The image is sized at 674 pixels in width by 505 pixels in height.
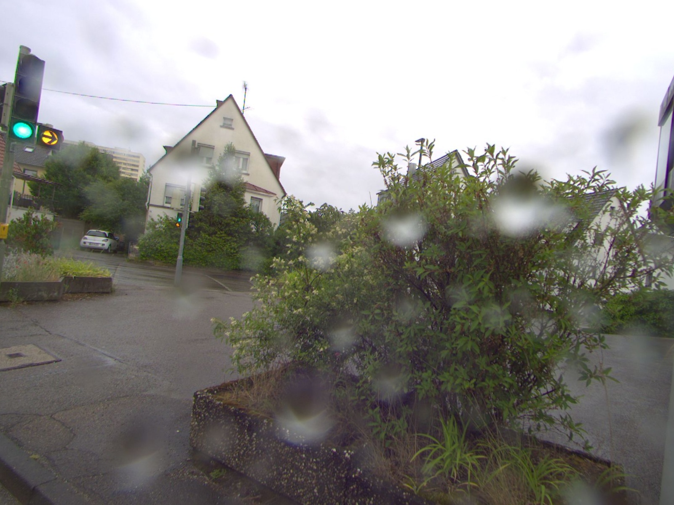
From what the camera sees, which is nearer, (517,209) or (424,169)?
(517,209)

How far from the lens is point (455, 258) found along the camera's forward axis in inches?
91.5

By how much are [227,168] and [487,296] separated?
82.4 ft

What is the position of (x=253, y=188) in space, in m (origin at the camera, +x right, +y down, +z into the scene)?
(-5.48, -4.03, 27.83)

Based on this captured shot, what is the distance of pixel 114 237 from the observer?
101ft

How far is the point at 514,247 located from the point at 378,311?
1.12m

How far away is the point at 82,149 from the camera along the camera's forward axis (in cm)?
3899

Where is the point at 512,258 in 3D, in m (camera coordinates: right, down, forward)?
(0.90, 0.03, 2.09)

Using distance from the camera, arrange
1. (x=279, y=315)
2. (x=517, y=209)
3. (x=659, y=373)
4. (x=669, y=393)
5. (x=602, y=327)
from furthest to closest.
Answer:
(x=279, y=315) > (x=659, y=373) > (x=669, y=393) > (x=602, y=327) > (x=517, y=209)

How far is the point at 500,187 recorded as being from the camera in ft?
6.68

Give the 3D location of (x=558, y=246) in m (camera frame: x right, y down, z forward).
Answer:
(1.02, -0.03, 1.86)

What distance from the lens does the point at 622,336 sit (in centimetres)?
220

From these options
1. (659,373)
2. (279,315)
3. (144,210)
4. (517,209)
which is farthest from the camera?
(144,210)

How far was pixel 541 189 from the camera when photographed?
230cm

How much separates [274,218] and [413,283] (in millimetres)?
26721

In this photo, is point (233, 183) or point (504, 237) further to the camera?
point (233, 183)

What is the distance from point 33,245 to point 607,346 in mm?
9334

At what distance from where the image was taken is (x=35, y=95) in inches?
222

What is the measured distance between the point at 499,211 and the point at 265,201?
2716 cm

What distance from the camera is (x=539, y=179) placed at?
96.2 inches

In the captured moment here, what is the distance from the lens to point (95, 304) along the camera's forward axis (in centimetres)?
772

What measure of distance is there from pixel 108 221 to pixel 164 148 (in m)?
6.32

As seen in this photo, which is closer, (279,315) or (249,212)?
(279,315)
